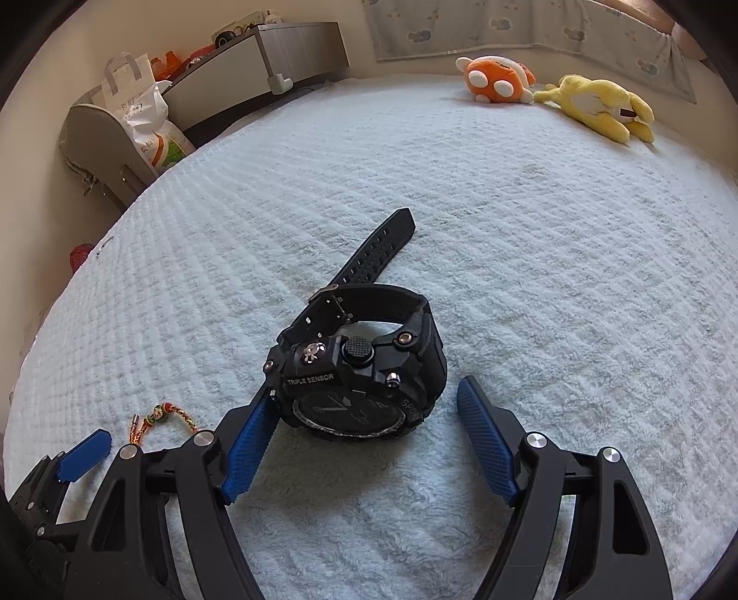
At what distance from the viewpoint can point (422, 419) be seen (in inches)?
3.65

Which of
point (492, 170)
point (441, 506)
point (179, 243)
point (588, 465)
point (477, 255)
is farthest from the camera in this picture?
point (179, 243)

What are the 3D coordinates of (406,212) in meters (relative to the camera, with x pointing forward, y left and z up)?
(0.167, -0.022, 0.064)

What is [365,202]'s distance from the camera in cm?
20.3

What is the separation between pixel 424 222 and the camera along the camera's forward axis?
0.178 m

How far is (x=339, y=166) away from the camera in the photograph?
25.4 cm

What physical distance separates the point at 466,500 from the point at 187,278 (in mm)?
240

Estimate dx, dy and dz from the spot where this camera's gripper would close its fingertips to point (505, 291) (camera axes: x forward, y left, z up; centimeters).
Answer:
(0.5, -6.9, 4.9)

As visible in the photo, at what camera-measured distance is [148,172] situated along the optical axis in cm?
51.9

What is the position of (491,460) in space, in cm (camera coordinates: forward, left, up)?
(7.4, -3.7, -4.5)

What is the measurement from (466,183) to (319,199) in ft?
0.398

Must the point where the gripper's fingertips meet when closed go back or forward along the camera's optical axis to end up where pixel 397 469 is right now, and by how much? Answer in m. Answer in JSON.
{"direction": "back", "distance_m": 0.034}

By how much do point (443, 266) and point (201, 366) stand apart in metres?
0.151

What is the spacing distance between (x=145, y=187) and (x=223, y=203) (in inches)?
23.47

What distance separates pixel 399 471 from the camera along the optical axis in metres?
0.095

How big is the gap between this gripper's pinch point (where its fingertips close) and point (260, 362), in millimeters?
60

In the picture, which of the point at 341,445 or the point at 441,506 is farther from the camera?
the point at 341,445

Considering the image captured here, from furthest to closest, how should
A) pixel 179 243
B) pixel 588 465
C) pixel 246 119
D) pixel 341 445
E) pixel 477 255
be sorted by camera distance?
pixel 246 119 > pixel 179 243 > pixel 477 255 > pixel 341 445 > pixel 588 465

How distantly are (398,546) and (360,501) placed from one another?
0.024 meters

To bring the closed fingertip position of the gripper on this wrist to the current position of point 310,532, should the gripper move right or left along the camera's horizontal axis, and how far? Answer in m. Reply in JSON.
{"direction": "left", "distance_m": 0.025}

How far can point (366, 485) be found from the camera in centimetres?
9.4

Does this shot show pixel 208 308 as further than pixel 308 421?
Yes

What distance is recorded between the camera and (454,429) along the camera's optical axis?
3.96 inches

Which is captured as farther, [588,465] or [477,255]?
[477,255]

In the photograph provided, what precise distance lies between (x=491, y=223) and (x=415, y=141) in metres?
0.165

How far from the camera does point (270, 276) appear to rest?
17.5 centimetres

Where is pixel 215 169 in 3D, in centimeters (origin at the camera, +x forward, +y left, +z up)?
(36.5, 25.1, 23.6)
